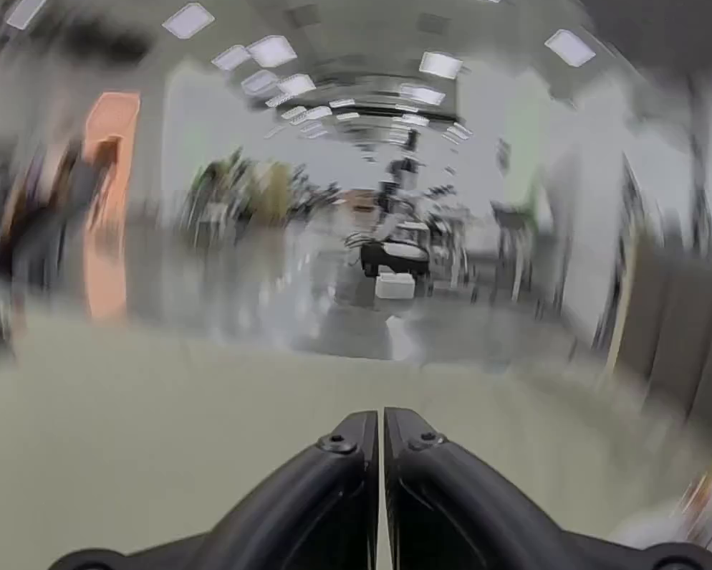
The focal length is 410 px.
What's the distance to the point at x=79, y=395 from the camera position? Use centimeters. Just the number.
Answer: 46.8
Need depth of the point at x=202, y=386 from the camera. Use centimeters. Just the number.
Answer: 63.2
Depth check: which is nearer the camera, the point at x=167, y=492 or the point at x=142, y=429?
Answer: point at x=167, y=492
